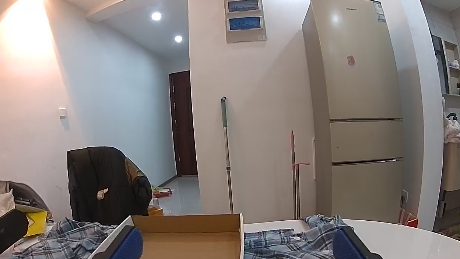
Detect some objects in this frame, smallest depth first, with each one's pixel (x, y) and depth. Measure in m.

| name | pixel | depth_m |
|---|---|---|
| black chair | [105, 187] | 1.380 |
| cardboard box | [152, 210] | 2.245 |

